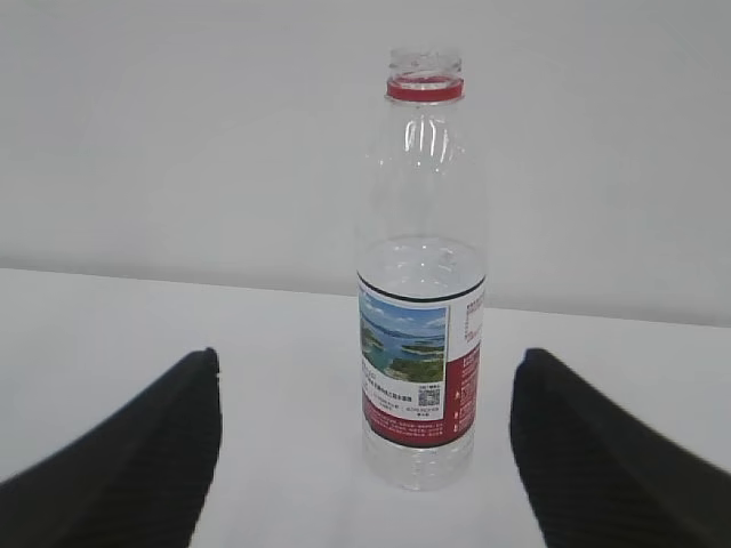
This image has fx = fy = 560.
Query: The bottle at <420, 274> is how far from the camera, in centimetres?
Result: 24.7
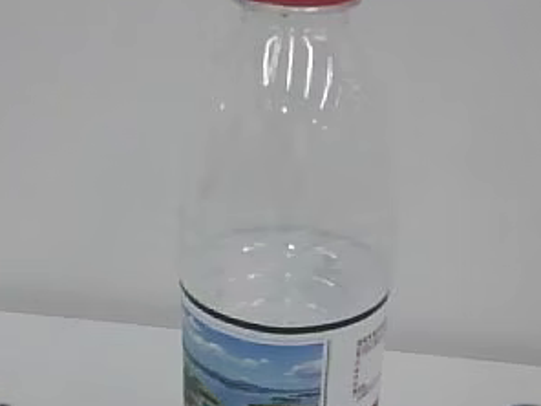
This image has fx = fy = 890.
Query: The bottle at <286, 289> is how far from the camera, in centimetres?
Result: 24.0
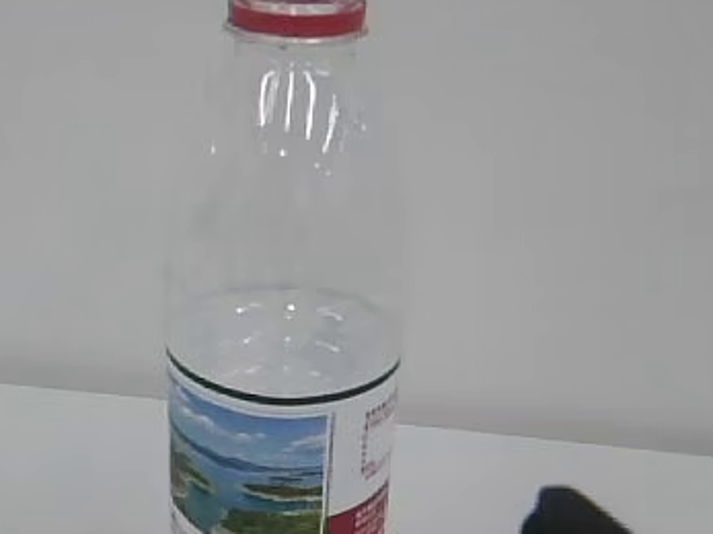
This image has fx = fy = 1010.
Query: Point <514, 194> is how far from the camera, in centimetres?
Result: 44.3
